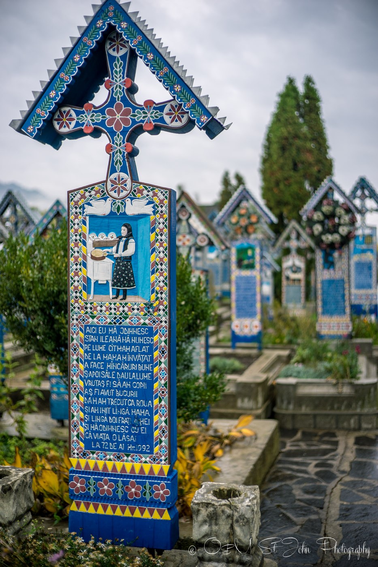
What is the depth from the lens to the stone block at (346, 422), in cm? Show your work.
Opposite edges: (336, 422), (360, 421)
Actual size across the line of sight ≈ 37.9 cm
Size in pixels = sqrt((360 - 336)^2 + (422 - 421)^2) = 24 px
Focal length ≈ 530 px
Distance = focal length * actual size / size in pixels = 530 * 37.9 / 24 = 837.0 cm
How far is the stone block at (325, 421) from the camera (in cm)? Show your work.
Opposite edges: (314, 421), (336, 421)
Actual size across the line of sight ≈ 34.0 cm
Size in pixels = 336 - 314 = 22 px
Distance = focal length * actual size / size in pixels = 530 * 34.0 / 22 = 819.1 cm
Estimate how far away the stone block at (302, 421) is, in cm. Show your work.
Opposite edges: (290, 421), (316, 421)
Actual size across the line of sight ≈ 40.8 cm
Size in pixels = 316 - 290 = 26 px
Distance = focal length * actual size / size in pixels = 530 * 40.8 / 26 = 831.7 cm
